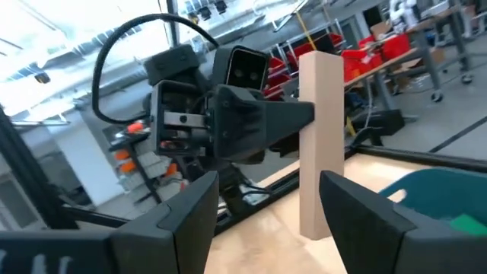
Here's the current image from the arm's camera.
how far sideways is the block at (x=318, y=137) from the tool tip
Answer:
Best guess: 37mm right.
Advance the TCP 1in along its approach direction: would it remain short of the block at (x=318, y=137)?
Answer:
Yes.
